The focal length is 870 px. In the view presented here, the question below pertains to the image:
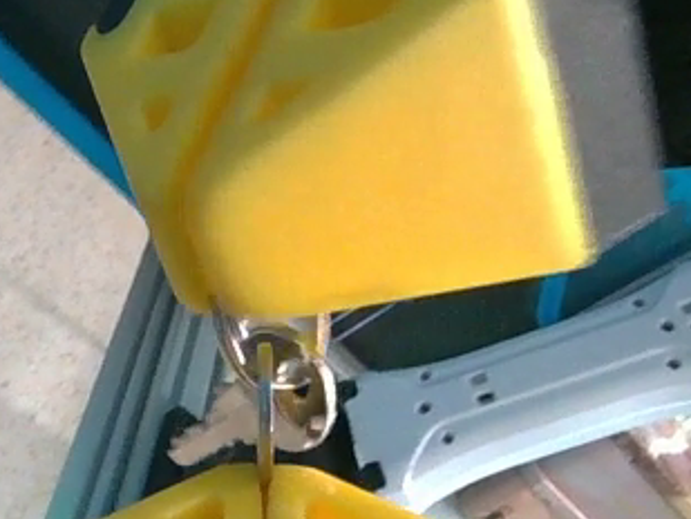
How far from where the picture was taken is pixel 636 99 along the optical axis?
4.19 inches

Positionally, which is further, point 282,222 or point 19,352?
point 19,352

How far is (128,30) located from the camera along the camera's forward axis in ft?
0.326

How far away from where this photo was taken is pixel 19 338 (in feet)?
1.642

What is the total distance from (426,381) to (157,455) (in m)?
0.196

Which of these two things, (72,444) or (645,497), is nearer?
(72,444)

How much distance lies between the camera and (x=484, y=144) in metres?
0.081

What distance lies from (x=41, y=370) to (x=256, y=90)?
46.3 centimetres

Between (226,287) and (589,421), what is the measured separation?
1.238 feet

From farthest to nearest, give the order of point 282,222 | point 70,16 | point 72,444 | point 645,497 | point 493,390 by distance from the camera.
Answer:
point 645,497 > point 70,16 > point 72,444 > point 493,390 > point 282,222

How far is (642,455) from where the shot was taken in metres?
0.810

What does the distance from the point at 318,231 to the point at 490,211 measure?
1.7 cm

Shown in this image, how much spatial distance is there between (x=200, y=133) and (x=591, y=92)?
41 millimetres

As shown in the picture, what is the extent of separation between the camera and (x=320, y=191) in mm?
78

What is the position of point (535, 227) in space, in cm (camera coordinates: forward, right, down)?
(8.7, 1.8, -0.3)

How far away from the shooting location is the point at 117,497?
0.500 meters

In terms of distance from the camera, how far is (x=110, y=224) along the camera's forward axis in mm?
637

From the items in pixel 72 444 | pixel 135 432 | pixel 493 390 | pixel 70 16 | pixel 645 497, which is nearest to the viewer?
pixel 493 390

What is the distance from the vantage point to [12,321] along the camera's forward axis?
1.649 ft

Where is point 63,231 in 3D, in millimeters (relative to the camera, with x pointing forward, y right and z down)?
(586, -195, -19)

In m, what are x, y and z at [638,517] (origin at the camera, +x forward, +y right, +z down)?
(0.846, 0.266, 0.235)

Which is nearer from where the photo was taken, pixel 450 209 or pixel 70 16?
pixel 450 209

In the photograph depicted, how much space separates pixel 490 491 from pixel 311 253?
2.592 feet
